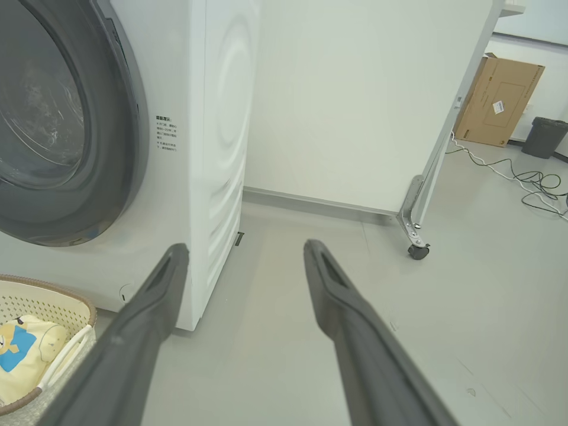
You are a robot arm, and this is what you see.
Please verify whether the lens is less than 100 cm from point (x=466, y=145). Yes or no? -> No.
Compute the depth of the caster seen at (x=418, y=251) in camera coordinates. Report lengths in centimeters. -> 102.4 cm.
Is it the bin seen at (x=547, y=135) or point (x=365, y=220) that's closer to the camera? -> Point (x=365, y=220).
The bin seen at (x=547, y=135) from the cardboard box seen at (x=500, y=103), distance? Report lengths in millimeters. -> 465 mm.
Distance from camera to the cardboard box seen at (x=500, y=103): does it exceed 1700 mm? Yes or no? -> Yes.
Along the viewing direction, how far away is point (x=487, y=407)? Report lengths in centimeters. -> 62.2 cm.
